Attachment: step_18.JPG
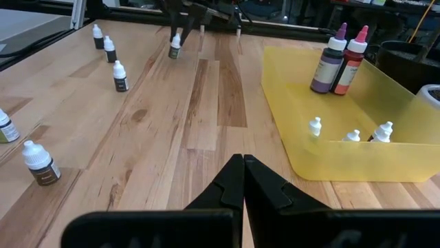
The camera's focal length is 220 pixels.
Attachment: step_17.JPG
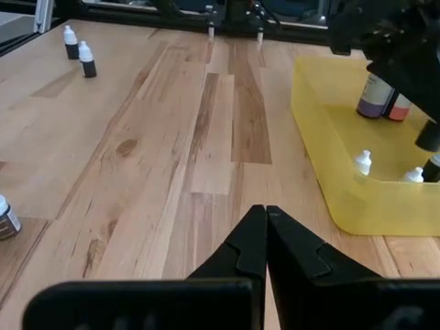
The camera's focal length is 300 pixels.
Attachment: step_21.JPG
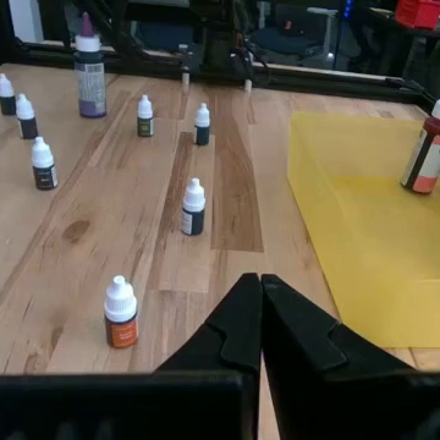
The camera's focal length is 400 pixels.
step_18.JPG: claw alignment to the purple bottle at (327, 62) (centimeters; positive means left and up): -18.0, +2.2
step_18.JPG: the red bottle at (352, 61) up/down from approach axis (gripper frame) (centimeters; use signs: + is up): +2.3
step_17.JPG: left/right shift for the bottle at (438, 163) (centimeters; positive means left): -18.1
